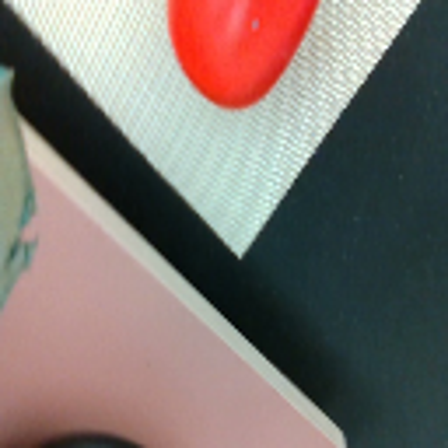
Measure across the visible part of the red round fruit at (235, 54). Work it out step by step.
Actual span ≈ 3.8 cm
Edge pixels: (176, 54), (292, 54)
Span in pixels = 292 - 176 = 116 px
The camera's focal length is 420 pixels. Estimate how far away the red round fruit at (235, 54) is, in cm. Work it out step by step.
Distance = focal length × actual span / span in pixels = 420 × 3.8 / 116 = 13.8 cm
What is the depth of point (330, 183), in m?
0.190
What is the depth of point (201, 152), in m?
0.186
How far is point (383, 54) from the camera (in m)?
0.169
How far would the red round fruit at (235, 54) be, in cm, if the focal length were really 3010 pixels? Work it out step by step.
Distance = focal length × actual span / span in pixels = 3010 × 3.8 / 116 = 98.6 cm
